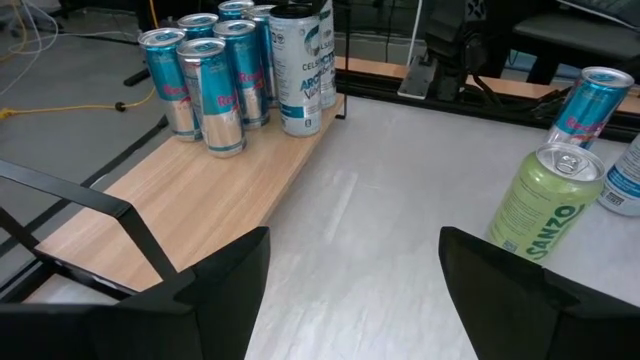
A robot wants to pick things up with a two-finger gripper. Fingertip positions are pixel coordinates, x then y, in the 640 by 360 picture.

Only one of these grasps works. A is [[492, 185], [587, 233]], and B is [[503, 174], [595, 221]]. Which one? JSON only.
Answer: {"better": "B", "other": "slips"}

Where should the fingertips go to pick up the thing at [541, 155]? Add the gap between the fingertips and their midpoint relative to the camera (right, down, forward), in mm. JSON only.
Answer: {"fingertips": [[506, 167], [605, 211]], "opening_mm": 85, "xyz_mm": [213, 5, 297]}

